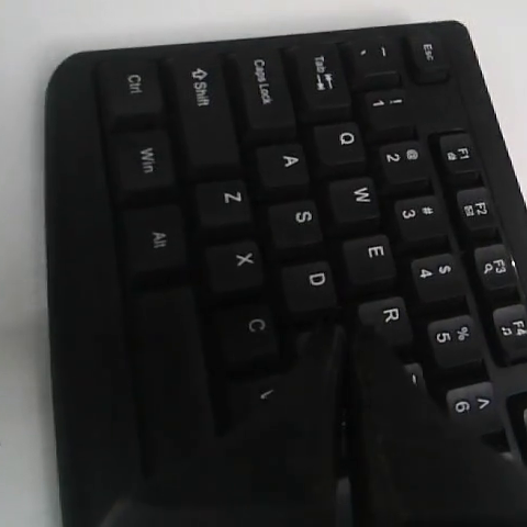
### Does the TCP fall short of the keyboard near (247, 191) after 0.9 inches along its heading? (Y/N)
Y

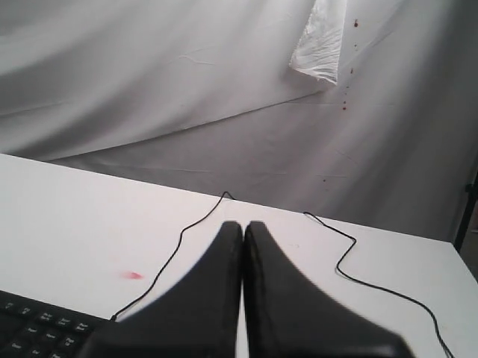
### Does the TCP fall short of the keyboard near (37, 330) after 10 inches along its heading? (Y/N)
N

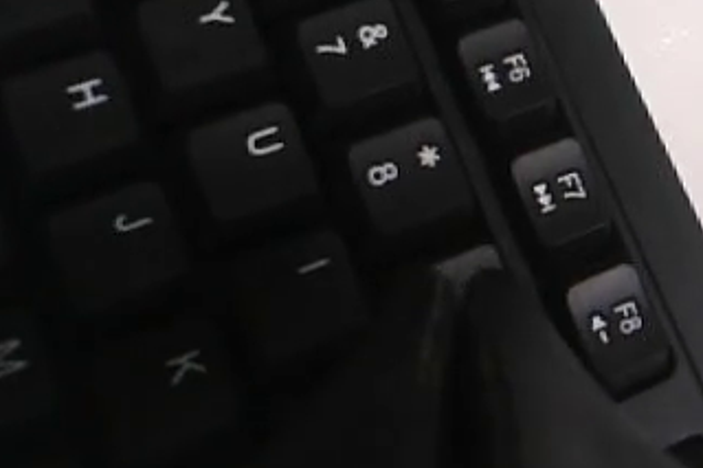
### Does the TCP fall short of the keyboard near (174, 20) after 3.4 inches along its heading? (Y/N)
N

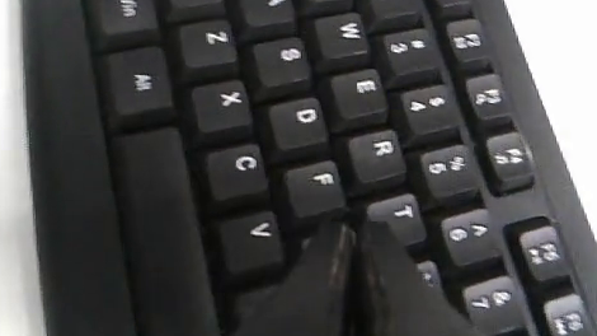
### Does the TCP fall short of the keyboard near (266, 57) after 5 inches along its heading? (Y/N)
N

